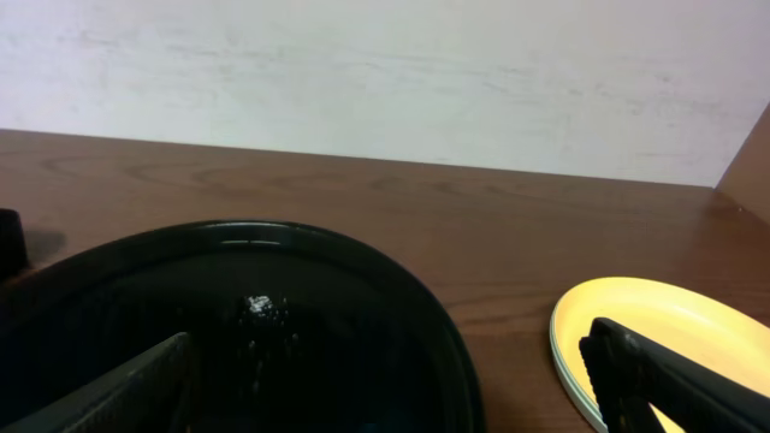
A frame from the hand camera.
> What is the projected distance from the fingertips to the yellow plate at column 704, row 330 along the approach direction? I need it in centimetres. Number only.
19.4
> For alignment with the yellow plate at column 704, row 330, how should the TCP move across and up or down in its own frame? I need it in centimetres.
right: 27.9 and down: 15.9
